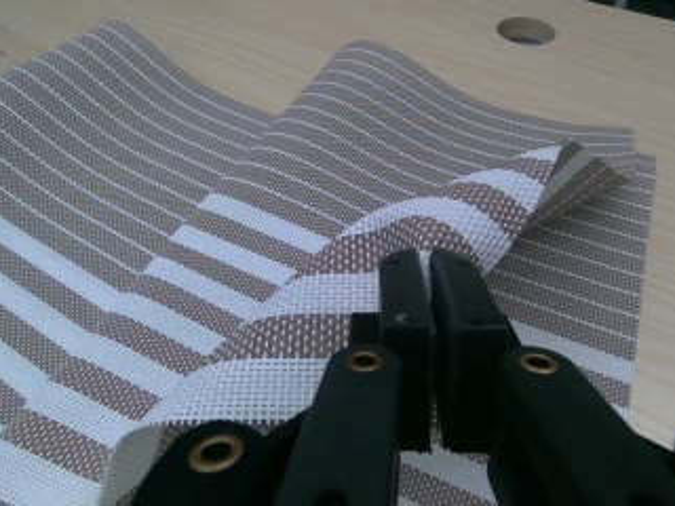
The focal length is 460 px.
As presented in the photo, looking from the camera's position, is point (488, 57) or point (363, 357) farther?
point (488, 57)

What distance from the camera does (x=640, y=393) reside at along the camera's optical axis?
0.183m

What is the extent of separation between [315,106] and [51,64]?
0.173m

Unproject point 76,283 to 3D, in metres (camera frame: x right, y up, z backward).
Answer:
(-0.129, -0.015, -0.240)

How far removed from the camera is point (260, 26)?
1.327ft

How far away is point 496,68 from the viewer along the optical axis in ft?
1.131

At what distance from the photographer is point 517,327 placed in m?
0.206

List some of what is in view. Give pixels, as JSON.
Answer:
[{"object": "mat", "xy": [587, 171]}]

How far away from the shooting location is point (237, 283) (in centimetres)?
23.3

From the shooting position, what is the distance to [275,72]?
35.6 cm

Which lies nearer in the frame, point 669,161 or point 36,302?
point 36,302

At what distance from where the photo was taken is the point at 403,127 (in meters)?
0.302

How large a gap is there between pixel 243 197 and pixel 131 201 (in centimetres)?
6.5

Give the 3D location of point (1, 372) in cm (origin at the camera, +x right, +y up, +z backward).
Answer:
(-14.6, -5.2, -21.2)

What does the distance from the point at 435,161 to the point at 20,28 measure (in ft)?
1.280

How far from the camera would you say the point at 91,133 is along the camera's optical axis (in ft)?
1.001

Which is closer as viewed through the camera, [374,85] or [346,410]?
[346,410]

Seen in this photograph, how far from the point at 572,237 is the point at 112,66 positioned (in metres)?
0.318
